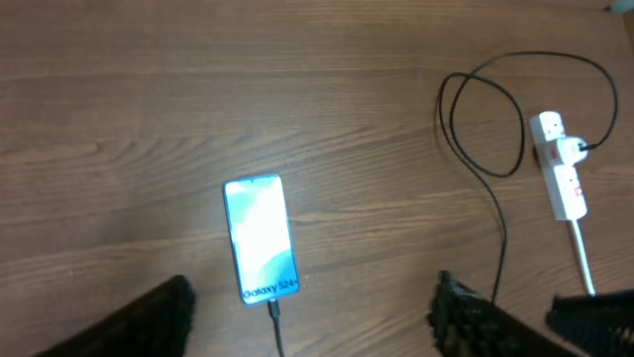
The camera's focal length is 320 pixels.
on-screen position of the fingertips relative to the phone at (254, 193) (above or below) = below
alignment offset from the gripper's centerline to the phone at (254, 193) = left 8.4 cm / down 13.2 cm
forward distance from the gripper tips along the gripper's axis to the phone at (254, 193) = 30.2 cm
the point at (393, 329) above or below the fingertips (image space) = below
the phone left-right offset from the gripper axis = left 8.4 cm
